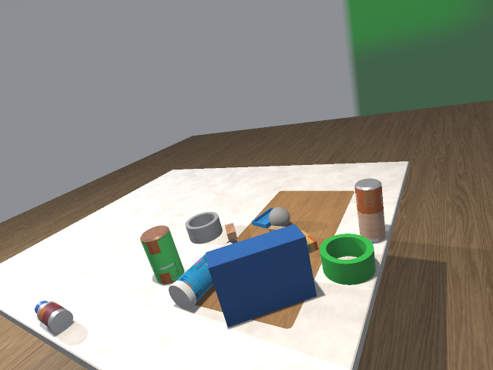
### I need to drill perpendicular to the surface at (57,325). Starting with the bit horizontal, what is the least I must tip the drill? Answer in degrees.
0 degrees

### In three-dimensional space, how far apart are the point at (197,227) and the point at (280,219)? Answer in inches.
8.9 inches

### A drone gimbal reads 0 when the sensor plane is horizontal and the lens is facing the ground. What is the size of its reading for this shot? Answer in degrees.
70 degrees

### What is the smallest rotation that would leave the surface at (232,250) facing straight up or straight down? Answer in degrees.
0 degrees

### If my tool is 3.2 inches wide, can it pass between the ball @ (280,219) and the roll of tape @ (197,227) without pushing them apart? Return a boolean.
true

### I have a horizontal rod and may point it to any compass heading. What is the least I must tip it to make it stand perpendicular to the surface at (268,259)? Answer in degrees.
0 degrees

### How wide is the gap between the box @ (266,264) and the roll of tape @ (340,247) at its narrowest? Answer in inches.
1.5 inches

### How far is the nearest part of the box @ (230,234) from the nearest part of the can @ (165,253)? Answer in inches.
5.5 inches

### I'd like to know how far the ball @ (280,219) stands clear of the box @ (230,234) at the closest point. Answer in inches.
3.7 inches

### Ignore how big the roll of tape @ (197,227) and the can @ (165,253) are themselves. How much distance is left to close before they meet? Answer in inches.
4.0 inches

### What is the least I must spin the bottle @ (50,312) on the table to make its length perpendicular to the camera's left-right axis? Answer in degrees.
50 degrees

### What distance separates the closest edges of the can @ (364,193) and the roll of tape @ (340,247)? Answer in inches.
1.7 inches

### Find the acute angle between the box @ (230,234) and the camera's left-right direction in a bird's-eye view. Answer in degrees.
81 degrees

